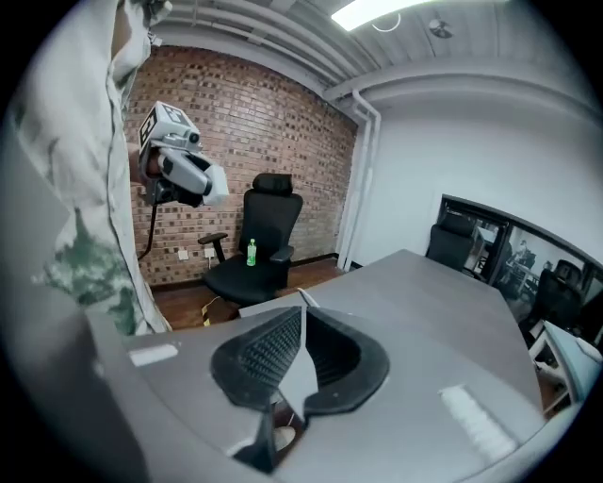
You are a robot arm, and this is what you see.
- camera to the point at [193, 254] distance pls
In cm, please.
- 109.1 cm, roughly.
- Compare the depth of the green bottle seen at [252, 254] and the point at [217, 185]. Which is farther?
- My answer is the green bottle seen at [252, 254].
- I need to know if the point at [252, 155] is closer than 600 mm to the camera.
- nope
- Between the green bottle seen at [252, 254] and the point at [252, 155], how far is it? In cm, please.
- roughly 88.0 cm
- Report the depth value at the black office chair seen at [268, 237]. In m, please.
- Maybe 1.019 m.
